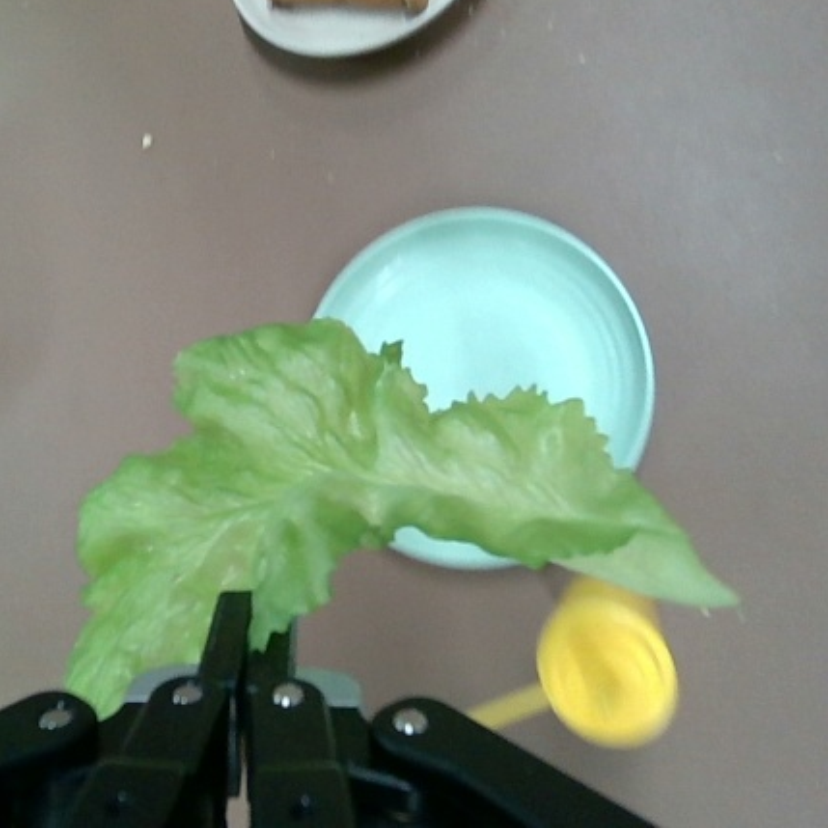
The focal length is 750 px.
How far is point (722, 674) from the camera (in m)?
0.374
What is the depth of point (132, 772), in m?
0.092
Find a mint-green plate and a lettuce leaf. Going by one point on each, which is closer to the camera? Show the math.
Mint-green plate: at (500, 305), depth ≈ 43.4 cm
Lettuce leaf: at (315, 452), depth ≈ 17.8 cm
Compare the depths: 17.8 < 43.4
Closer: lettuce leaf
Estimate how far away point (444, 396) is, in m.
0.440
